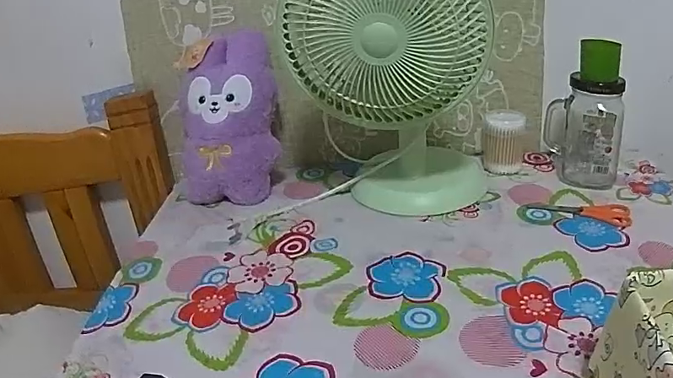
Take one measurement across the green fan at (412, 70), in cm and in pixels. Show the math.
Real size ≈ 19.9 cm
Opposite edges: (288, 63), (481, 74)
Size in the image = √((481 − 288)² + (74 − 63)²) = 193 px
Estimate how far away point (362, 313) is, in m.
0.452
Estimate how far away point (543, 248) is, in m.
0.525
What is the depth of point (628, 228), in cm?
55.1
